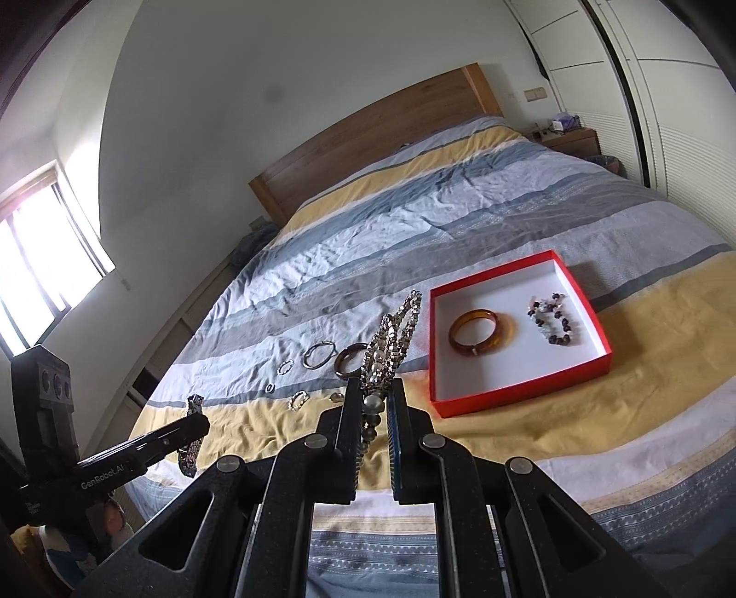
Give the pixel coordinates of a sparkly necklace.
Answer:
(391, 340)

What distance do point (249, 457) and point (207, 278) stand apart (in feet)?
6.13

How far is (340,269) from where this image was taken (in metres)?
0.81

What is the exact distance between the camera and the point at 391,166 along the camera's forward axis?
1.43 m

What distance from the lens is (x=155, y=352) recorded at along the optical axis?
134.9 cm

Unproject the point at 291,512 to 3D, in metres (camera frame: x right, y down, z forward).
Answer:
(-0.019, 0.046, 0.051)

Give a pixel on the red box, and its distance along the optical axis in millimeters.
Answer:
(594, 326), 246 millimeters

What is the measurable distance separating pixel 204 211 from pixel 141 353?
4.149ft

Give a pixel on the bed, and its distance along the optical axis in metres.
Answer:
(505, 206), 0.612 metres

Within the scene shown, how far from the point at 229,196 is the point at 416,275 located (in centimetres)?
212.5

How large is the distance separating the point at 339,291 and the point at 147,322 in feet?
4.83

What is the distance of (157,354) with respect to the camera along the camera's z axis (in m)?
1.36

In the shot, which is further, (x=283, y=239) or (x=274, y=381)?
(x=283, y=239)

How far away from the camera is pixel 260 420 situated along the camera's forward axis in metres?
0.46

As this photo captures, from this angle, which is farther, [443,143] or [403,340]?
[443,143]

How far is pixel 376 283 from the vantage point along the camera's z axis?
627 mm

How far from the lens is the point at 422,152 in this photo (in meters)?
1.36

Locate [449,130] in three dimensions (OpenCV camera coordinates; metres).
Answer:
(0.440, -1.084, 1.385)

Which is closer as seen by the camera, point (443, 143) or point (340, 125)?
point (443, 143)

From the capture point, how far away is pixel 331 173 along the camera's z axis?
1804mm
